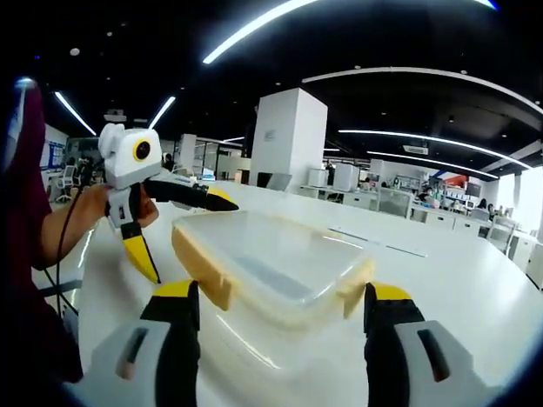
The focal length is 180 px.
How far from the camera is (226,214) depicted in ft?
0.759

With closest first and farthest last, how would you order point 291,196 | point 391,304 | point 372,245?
point 391,304, point 372,245, point 291,196

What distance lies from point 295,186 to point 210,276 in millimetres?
3291

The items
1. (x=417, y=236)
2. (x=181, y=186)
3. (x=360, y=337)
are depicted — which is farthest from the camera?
(x=417, y=236)

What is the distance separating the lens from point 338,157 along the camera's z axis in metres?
5.557

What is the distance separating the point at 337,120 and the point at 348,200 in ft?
10.031

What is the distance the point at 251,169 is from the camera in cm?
396.8

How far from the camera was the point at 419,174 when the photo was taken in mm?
4868

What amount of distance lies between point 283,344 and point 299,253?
0.298ft

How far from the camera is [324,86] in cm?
297.0

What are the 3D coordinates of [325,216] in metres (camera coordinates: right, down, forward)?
(0.210, 0.053, 0.703)

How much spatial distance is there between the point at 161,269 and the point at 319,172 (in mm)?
2920

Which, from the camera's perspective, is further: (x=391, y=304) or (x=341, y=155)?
(x=341, y=155)

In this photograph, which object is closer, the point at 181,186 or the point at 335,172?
the point at 181,186

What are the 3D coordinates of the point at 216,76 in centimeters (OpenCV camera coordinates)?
(-114.5, -254.4, 292.7)

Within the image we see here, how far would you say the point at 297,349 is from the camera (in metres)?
0.127

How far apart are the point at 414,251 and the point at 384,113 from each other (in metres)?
4.349

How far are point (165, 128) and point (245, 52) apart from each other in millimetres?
4609

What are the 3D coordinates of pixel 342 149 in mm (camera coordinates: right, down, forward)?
(2209, -1719, 5315)

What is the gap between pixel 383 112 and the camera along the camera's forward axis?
3.311 m

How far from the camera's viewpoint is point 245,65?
102.49 inches

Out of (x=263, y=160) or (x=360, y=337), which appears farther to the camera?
(x=263, y=160)

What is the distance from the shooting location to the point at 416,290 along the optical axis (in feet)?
0.663
